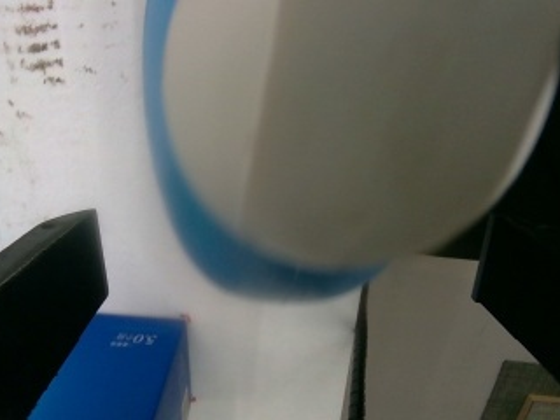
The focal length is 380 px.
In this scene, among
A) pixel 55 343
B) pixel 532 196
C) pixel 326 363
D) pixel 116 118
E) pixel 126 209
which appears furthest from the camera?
pixel 532 196

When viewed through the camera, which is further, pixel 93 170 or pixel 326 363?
pixel 326 363

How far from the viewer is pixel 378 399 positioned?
3.878ft

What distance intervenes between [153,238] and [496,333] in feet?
3.63

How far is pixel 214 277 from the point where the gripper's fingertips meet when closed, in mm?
211

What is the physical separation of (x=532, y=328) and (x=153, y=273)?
0.28 metres

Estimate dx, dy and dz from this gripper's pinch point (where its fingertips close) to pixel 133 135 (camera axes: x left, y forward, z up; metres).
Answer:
(0.106, 0.153, 0.055)

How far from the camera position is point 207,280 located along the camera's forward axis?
0.31m

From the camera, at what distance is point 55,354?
0.07 metres

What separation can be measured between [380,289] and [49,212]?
2.928 feet

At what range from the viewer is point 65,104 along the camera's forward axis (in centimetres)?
25.6

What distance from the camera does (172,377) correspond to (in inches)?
10.97

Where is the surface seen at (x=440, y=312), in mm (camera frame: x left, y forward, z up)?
(-432, 1064, -278)

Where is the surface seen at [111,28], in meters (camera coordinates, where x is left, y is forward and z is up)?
(0.111, 0.240, 0.119)

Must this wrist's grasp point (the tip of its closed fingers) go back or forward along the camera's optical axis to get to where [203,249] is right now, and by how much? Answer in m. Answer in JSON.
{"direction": "forward", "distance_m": 0.187}

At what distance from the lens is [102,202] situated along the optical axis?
28.2 centimetres

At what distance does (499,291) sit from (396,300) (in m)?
1.01

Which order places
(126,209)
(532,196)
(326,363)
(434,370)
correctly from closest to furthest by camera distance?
1. (126,209)
2. (326,363)
3. (532,196)
4. (434,370)

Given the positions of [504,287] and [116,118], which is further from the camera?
[116,118]

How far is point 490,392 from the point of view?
117.4 centimetres

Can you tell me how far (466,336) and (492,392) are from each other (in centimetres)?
23.5

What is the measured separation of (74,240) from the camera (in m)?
0.08

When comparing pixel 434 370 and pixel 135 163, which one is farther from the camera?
pixel 434 370

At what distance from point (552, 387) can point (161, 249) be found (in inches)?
52.45

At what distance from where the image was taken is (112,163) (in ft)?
0.89

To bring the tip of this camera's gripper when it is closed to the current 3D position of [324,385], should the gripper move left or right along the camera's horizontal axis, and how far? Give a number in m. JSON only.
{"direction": "right", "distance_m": 0.039}

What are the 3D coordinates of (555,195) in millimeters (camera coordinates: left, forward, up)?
(-261, 381, 14)
